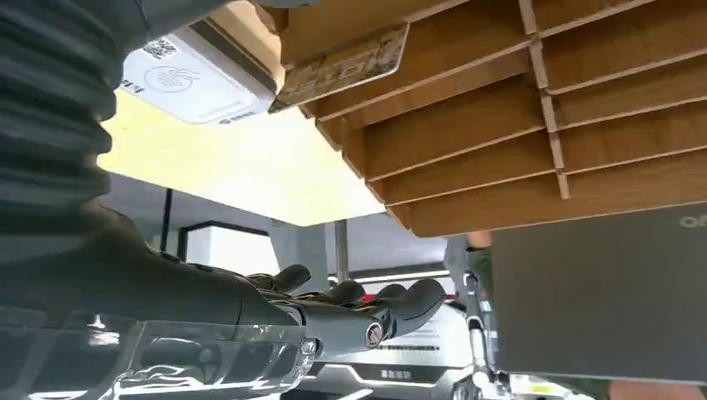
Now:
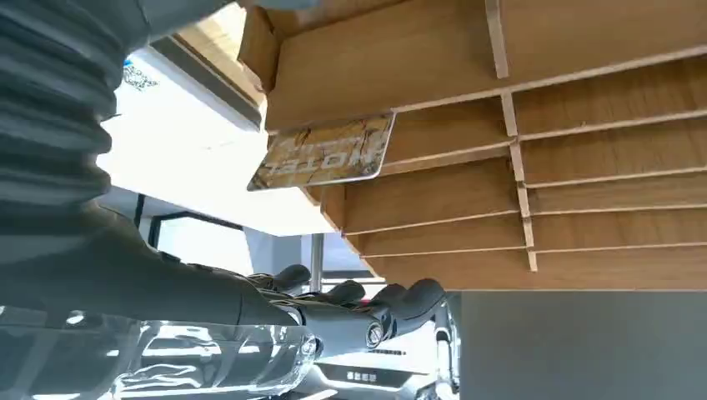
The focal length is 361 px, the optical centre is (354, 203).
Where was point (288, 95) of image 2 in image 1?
[300, 28]
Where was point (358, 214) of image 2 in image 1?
[379, 158]
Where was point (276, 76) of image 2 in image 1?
[288, 13]
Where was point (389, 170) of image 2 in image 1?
[408, 100]
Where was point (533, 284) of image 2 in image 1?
[567, 214]
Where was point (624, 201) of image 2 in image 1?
[658, 98]
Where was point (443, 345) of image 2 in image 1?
[476, 334]
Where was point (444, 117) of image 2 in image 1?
[459, 32]
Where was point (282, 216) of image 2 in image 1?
[304, 203]
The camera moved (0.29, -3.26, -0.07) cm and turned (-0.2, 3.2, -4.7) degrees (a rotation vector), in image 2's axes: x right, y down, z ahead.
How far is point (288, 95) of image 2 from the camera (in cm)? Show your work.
Match in image 1: (300, 28)
Lens distortion: small
Without the rotation = (300, 28) rotated by (0.2, -3.2, 4.7) degrees = (294, 20)
Shift in y = 20 - 95 = -75 px
Pixels from centre = 20 - 203 = -183 px
Depth = (focal length × move down - pixels from centre × move ahead) / shift = (361 × (-3.26) - (-183) × (-0.07)) / (-75) = (-1176.86 - 12.81) / (-75) = -1189.67 / (-75) = 15.9 cm
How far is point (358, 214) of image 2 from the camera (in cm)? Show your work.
Match in image 1: (379, 158)
Lens distortion: small
Without the rotation = (379, 158) rotated by (0.2, -3.2, 4.7) degrees = (362, 158)
Shift in y = 158 - 214 = -56 px
Pixels from centre = 158 - 203 = -45 px
Depth = (focal length × move down - pixels from centre × move ahead) / shift = (361 × (-3.26) - (-45) × (-0.07)) / (-56) = (-1176.86 - 3.15) / (-56) = -1180.01 / (-56) = 21.1 cm
